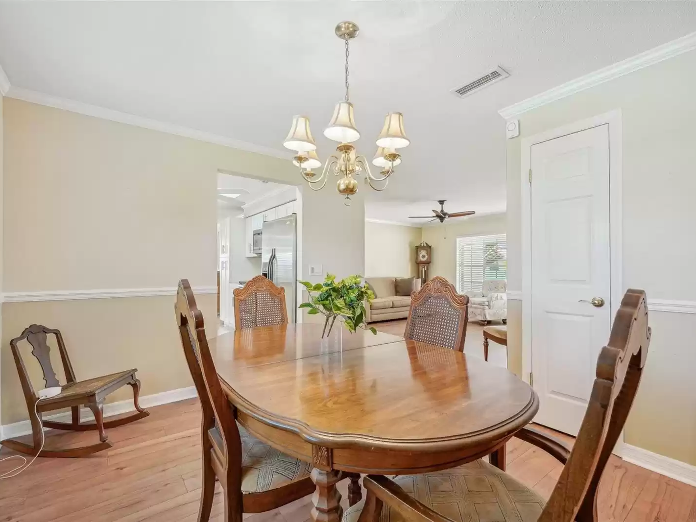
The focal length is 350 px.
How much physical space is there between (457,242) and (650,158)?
6601mm

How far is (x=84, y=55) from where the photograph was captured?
2.02 metres

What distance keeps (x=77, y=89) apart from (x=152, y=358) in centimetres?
209

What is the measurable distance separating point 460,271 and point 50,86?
7926 millimetres

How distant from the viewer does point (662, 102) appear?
198cm

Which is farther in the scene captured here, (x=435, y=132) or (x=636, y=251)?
(x=435, y=132)

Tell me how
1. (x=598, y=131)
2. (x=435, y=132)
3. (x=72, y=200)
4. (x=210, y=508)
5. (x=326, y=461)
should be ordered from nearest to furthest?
(x=326, y=461) → (x=210, y=508) → (x=598, y=131) → (x=72, y=200) → (x=435, y=132)

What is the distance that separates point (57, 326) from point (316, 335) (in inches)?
79.0

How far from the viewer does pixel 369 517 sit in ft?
3.31

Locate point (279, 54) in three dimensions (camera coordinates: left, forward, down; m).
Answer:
(0.39, 1.99, -1.18)

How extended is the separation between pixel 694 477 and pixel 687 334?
75 cm

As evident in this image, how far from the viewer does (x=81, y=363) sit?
265 cm

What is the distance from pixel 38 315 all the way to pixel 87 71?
1.72 meters

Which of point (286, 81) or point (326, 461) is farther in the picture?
point (286, 81)

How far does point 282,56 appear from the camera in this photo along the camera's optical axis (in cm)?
200

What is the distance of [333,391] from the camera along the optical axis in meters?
1.19

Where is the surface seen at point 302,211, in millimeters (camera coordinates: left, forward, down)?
(508, 3924, -561)

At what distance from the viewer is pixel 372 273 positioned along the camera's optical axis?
340 inches

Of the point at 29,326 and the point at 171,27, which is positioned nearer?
the point at 171,27

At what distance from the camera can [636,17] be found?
5.61 ft

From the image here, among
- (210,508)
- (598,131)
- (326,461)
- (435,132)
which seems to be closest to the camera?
(326,461)

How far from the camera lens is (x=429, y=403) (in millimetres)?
1085

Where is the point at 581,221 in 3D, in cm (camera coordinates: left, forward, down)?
(-155, 230, -27)
